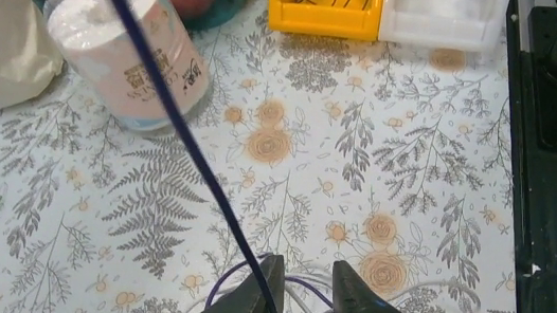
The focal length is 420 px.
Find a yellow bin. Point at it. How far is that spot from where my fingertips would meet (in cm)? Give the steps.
Where the fingertips would meet: at (307, 267), depth ≈ 14.9 cm
Yellow bin: at (321, 18), depth ≈ 44.1 cm
Forward = object depth − fingertip depth = 44.1 − 14.9 = 29.2 cm
Right of the fingertips ≈ 1.2 cm
Down from the fingertips ≈ -23.0 cm
Distance = √(forward² + right² + down²) = √(29.2² + 1.2² + (-23.0)²) = 37.2 cm
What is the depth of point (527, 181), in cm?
38.2
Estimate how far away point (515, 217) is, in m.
0.367
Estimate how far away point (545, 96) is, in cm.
41.8
